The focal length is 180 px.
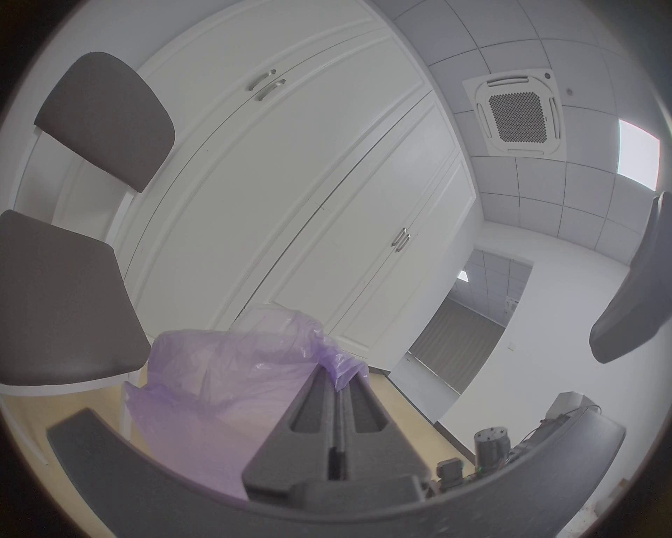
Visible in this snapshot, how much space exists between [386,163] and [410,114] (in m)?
0.288

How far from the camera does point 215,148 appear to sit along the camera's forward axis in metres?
0.388

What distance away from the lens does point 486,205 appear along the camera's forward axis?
6.941ft

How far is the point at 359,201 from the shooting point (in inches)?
25.73

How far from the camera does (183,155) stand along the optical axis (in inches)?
13.88

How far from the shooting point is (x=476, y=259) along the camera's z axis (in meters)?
3.360

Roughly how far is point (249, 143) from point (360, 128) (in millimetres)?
391

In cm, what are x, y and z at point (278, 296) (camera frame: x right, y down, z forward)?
(-20.4, 9.4, 63.3)

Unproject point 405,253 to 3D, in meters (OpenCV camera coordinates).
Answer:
(0.350, -0.083, 0.866)

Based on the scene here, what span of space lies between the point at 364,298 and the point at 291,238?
439 millimetres

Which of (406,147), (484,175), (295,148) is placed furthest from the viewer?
(484,175)

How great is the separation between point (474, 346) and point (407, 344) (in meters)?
4.759

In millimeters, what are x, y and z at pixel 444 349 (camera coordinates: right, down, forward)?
(3857, 2821, 5516)

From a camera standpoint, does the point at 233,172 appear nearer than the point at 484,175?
Yes

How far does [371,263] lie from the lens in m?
0.782

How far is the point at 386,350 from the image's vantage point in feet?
6.925

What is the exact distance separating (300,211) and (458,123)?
90.22 inches

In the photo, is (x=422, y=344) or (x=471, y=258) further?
(x=422, y=344)

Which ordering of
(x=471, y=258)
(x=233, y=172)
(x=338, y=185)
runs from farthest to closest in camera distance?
(x=471, y=258)
(x=338, y=185)
(x=233, y=172)

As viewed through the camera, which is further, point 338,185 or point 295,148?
point 338,185

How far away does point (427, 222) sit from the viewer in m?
0.870

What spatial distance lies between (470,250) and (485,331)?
464.3 cm

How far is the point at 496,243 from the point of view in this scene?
208.7 centimetres
